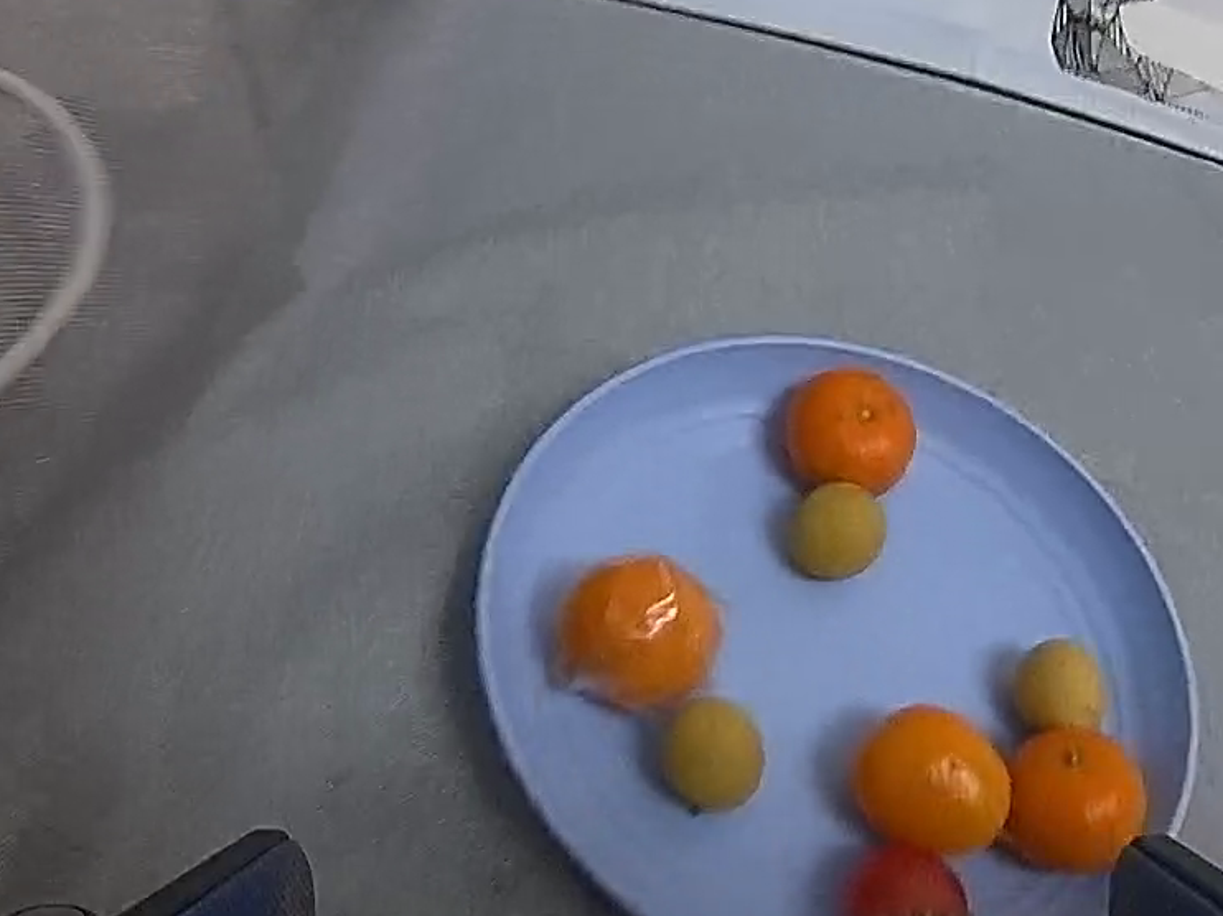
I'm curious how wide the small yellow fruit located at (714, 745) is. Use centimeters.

2.4

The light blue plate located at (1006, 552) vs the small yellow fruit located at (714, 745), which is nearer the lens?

small yellow fruit

